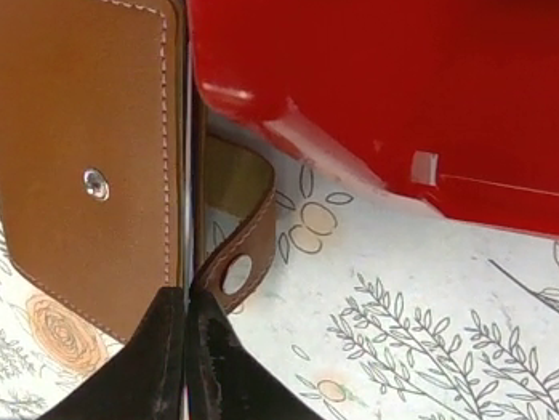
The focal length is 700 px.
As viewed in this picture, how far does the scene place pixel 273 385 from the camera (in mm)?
91

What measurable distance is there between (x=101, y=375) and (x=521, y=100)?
0.227 ft

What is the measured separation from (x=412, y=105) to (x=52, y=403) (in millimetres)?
249

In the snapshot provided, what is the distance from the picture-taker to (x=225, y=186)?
172 millimetres

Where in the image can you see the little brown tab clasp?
(236,222)

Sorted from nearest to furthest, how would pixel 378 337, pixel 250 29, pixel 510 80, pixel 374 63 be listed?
pixel 250 29 → pixel 374 63 → pixel 510 80 → pixel 378 337

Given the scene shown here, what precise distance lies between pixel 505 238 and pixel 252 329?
0.08m

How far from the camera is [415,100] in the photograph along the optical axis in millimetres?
100

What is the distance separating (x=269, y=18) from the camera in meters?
0.06

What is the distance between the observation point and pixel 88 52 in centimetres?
14.7

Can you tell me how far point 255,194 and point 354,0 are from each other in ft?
0.33

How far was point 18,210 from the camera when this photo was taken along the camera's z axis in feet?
0.63

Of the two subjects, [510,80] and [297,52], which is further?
[510,80]

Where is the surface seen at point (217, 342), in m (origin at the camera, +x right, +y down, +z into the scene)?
(-0.010, 0.020, 0.107)

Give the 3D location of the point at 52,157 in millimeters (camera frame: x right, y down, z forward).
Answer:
(-58, -13, 172)

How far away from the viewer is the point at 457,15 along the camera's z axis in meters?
0.11

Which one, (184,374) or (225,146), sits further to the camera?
(225,146)

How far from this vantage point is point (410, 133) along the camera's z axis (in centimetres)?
9.8
